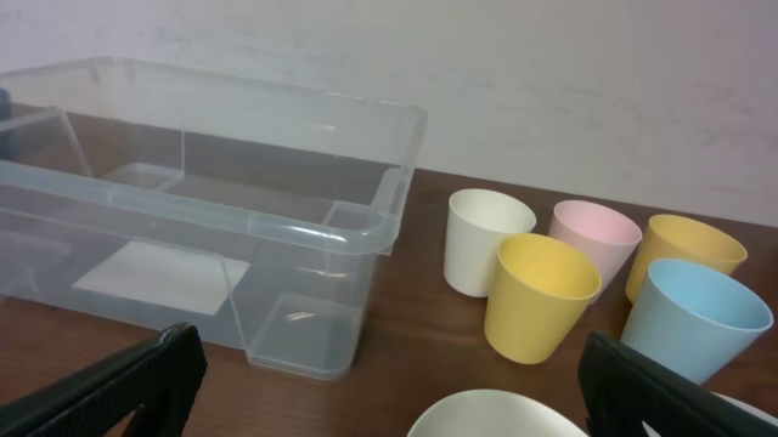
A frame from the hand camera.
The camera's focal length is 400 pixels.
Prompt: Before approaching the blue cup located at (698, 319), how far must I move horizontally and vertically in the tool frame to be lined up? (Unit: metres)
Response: 0.205m right, 0.097m down.

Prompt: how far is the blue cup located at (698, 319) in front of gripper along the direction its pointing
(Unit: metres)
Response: 0.135m.

